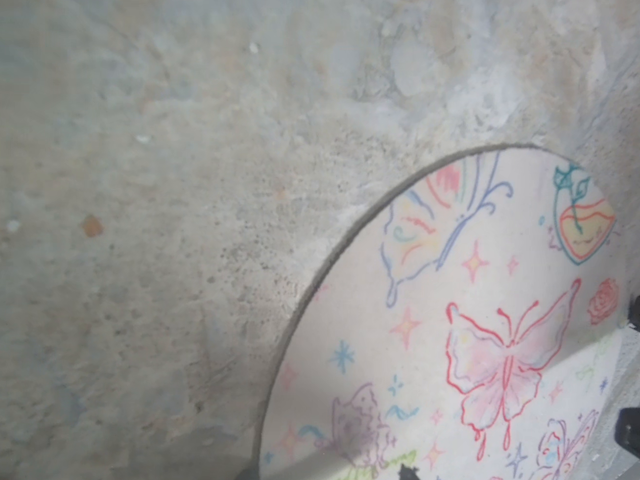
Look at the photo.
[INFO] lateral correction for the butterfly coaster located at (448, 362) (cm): 3.9 to the right
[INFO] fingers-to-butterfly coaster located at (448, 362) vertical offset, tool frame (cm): 1.6 up
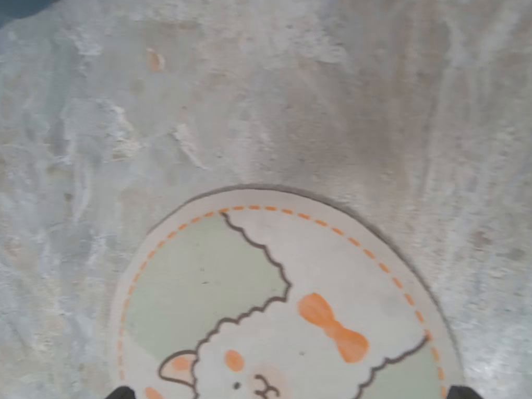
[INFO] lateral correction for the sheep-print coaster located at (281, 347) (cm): 0.6 to the left
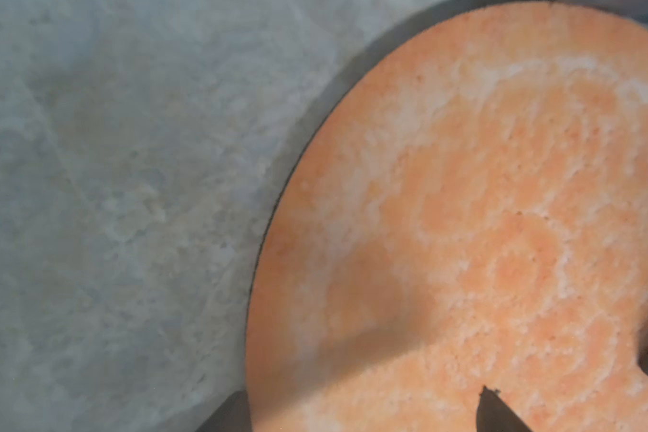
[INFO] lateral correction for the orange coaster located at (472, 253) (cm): 3.6 to the right
